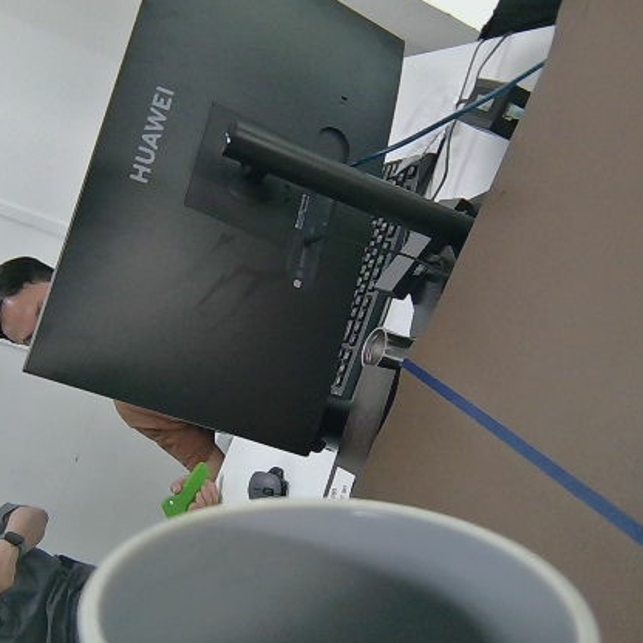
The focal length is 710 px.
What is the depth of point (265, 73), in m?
0.791
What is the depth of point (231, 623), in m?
0.155
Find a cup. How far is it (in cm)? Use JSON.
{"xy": [291, 617], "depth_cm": 15.7}
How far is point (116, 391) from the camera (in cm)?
70.2
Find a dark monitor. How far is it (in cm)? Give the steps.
Location: (198, 305)
Edge pixels: (91, 160), (367, 240)
Apparent size = sqrt((367 - 91)**2 + (240 - 160)**2) = 287 px
Real size ~ 31.7 cm
Depth = focal length * real size / apparent size = 710 * 31.7 / 287 = 78.4 cm
